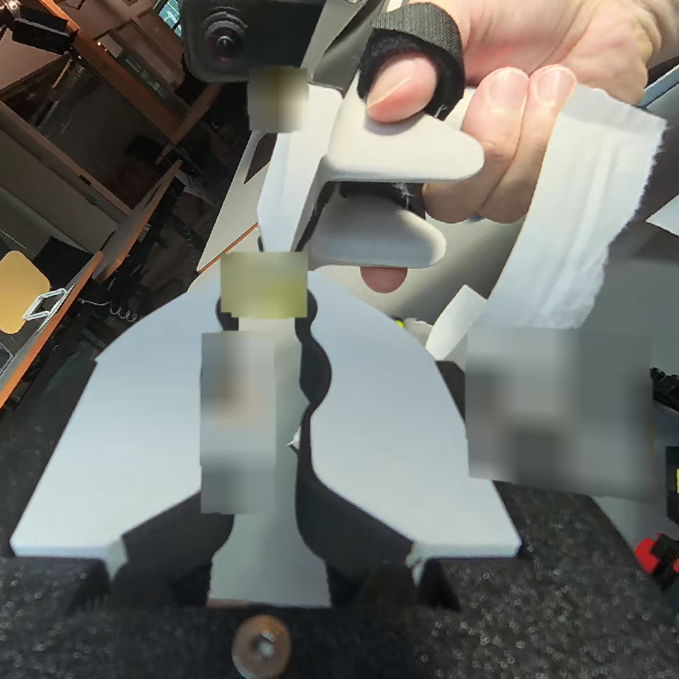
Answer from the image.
the surface at 333,126 or the surface at 302,24 in front: The surface at 333,126
farther one between the surface at 4,297 and the white paper strip located at 567,216: The surface at 4,297
the surface at 591,191 distance from viewpoint: 12.7 cm
d(the surface at 4,297, the white paper strip located at 567,216): 225.7 cm
straight-line distance the surface at 591,191 to the surface at 153,191: 340.4 cm
the surface at 518,74 camera distance: 17.4 cm
further back: the surface at 513,86 or the surface at 153,191: The surface at 153,191
the surface at 302,24 distance from the surface at 333,126: 11.2 cm
